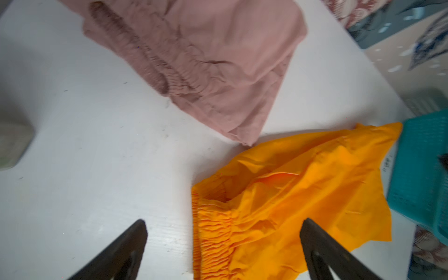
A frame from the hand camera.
Query: Along the tool's pointing axis, how far past the tip is the orange waistband located at (x=212, y=230)? Roughly is fine.
Result: 7 cm
Query: How far should you strafe to line up with the orange waistband located at (x=212, y=230)? Roughly is fine.
Result: left: 1 cm
Query: I want to point straight at the orange waistband located at (x=212, y=230). In my camera view, up or down?
(A) up
(B) down
Result: (B) down
